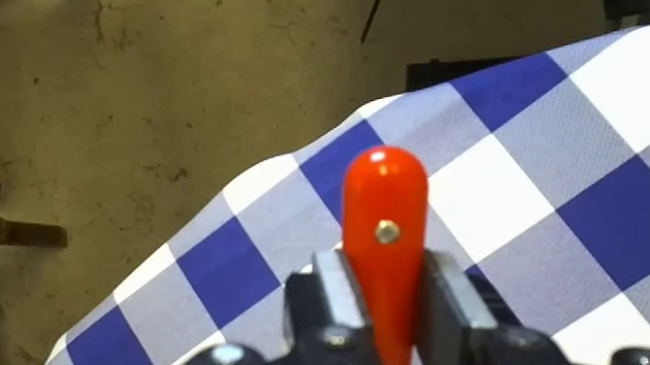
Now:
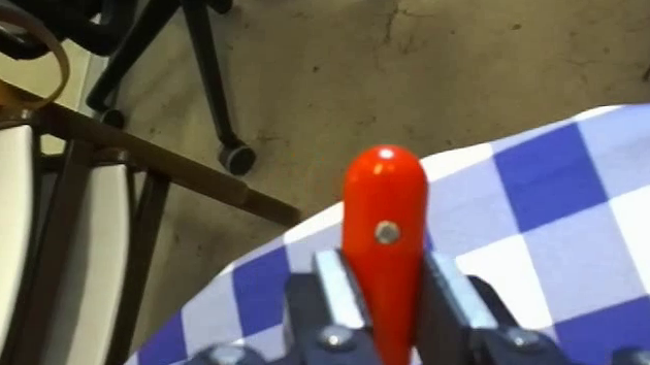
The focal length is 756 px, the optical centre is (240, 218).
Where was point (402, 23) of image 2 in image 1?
[111, 17]
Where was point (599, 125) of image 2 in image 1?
[386, 117]
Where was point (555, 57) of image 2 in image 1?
[264, 23]
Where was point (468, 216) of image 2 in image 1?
[294, 229]
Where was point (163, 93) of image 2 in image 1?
out of view
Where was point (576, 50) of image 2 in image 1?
[280, 13]
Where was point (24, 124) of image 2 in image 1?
out of view
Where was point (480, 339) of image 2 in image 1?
on the gripper
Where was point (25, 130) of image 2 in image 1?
out of view
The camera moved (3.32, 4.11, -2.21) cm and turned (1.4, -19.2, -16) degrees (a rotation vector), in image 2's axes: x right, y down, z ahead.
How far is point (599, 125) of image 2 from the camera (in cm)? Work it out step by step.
In image 1: (386, 117)
Lens distortion: small
With the camera's turn undone = (386, 117) rotated by (-1.4, 19.2, 16) degrees = (699, 212)
Shift in x = 699 - 599 = 100 px
Pixels from centre = 699 - 240 = 459 px
Depth = (focal length * move right - pixels from centre * move ahead) / shift = (756 * 3.32 - 459 * (-2.21)) / 100 = (2509.92 - (-1014.39)) / 100 = 3524.31 / 100 = 35.2 cm
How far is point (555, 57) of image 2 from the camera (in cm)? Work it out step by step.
In image 1: (264, 23)
Lens distortion: small
With the camera's turn undone = (264, 23) rotated by (-1.4, 19.2, 16) degrees = (583, 80)
Shift in x = 583 - 555 = 28 px
Pixels from centre = 583 - 240 = 343 px
Depth = (focal length * move right - pixels from centre * move ahead) / shift = (756 * 3.32 - 343 * (-2.21)) / 28 = (2509.92 - (-758.03)) / 28 = 3267.95 / 28 = 116.7 cm
